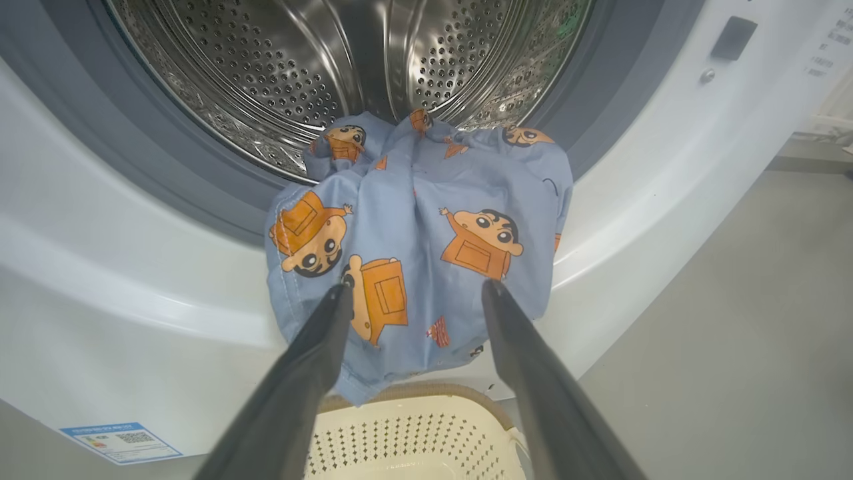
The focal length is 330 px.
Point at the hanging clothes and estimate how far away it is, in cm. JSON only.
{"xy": [414, 253], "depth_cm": 19.5}
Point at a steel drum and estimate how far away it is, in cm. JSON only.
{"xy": [320, 73], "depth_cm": 49.2}
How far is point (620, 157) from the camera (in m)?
0.23
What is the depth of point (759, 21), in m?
0.17
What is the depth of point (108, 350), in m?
0.21
